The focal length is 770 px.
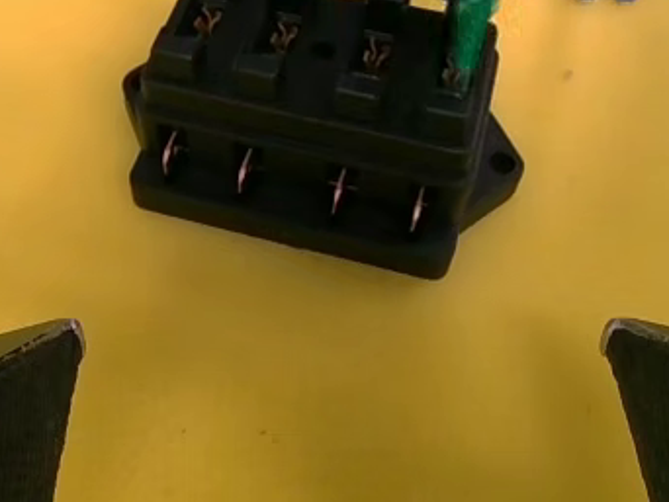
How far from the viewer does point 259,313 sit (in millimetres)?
150

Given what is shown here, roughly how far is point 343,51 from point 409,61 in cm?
1.2

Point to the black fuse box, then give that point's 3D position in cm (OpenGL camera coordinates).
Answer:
[321,141], at (-0.2, 2.0, -14.0)

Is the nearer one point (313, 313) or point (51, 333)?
point (51, 333)

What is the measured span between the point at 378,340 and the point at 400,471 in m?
0.027

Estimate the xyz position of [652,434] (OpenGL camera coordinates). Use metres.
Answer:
(0.038, -0.022, -0.095)

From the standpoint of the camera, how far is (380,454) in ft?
0.441

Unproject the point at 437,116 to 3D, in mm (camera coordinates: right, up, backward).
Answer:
(18, 23, -135)

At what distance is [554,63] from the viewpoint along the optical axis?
0.619ft

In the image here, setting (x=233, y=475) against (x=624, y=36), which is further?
(x=624, y=36)

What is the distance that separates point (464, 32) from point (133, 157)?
0.246ft

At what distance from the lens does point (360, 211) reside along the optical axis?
0.493 ft

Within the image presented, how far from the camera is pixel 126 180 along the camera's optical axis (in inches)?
6.43

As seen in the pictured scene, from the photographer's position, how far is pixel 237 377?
0.464ft

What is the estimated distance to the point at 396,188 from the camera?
5.77 inches

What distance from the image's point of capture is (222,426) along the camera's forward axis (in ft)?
0.442
